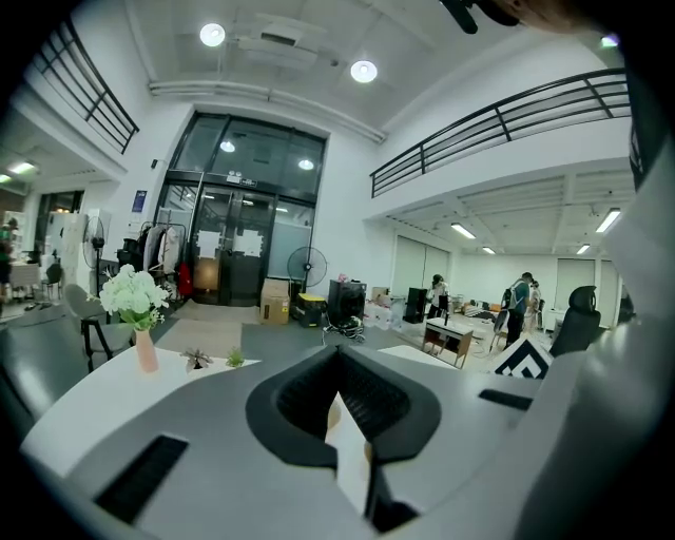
Looking at this photo, what's the depth of point 423,284?
A: 5.94 meters B: 17.01 meters C: 10.05 meters D: 3.51 meters
Answer:
A: 5.94 meters
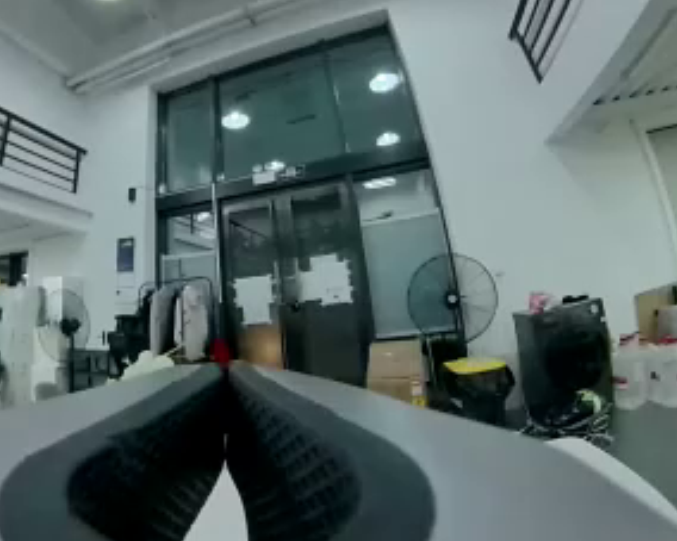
Looking at this photo, what's the depth of point 117,125?
A: 9.26 meters B: 4.83 meters
Answer:
B: 4.83 meters
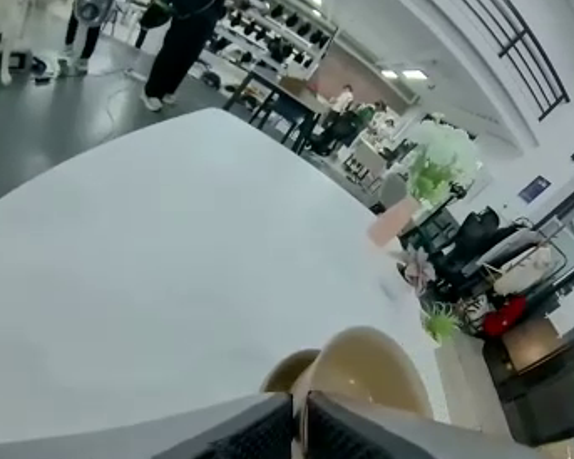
Looking at this photo, what's the depth of point 466,359?
A: 2.43 meters B: 1.29 meters
Answer:
A: 2.43 meters
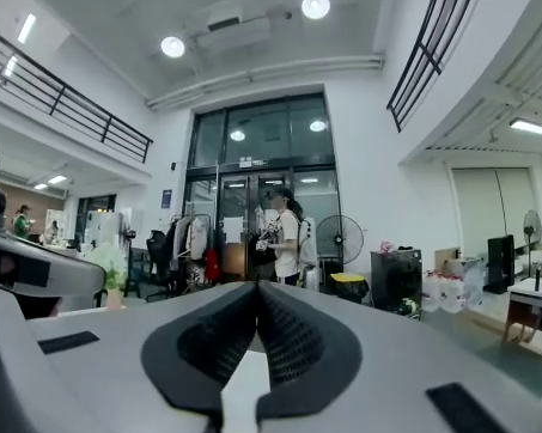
Looking at this photo, what's the depth of point 142,142?
A: 4.46 meters B: 2.96 meters
Answer:
A: 4.46 meters
